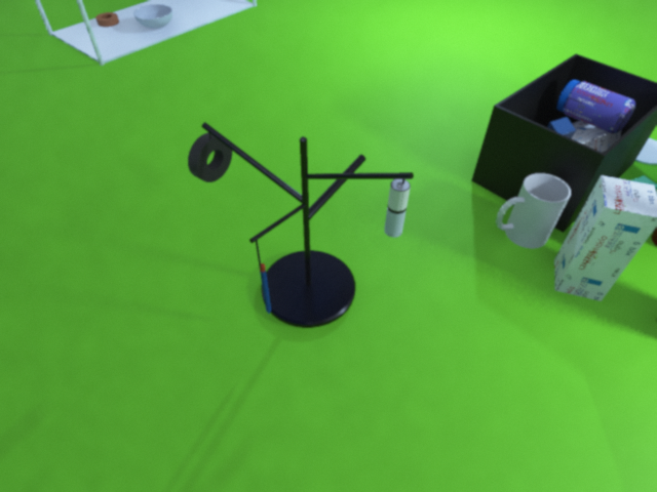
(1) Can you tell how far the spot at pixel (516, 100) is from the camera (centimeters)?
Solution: 86.8 centimetres
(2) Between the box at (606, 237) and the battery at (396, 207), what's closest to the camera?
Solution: The battery
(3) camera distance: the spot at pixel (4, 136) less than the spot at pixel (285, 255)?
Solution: No
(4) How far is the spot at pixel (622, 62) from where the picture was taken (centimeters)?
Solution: 130.6 centimetres
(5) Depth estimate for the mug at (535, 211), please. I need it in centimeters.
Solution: 76.3 centimetres
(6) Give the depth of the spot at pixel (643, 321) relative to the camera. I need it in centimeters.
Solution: 71.8 centimetres
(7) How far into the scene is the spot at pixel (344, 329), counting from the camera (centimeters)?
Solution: 70.3 centimetres
